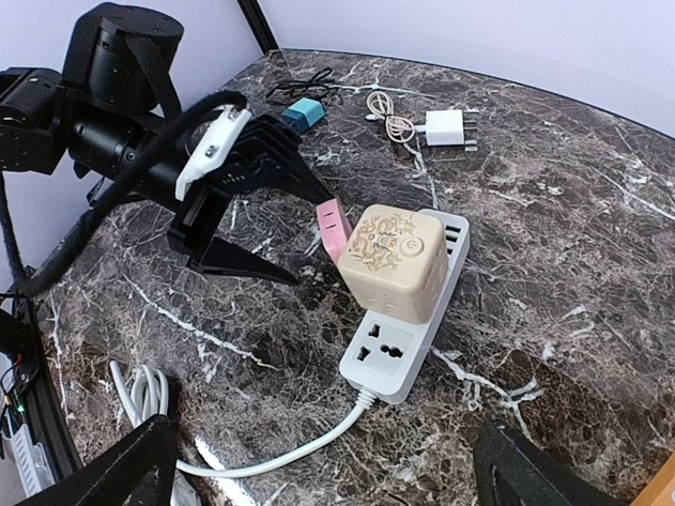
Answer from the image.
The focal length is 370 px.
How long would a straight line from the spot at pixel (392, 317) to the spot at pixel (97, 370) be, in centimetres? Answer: 35.0 cm
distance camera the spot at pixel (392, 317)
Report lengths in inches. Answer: 9.8 in
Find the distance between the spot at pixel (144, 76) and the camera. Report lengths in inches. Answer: 7.2 in
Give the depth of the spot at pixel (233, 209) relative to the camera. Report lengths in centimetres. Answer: 43.5 cm
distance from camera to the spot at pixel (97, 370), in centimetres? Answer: 35.5 cm
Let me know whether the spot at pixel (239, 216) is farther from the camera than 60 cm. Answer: No
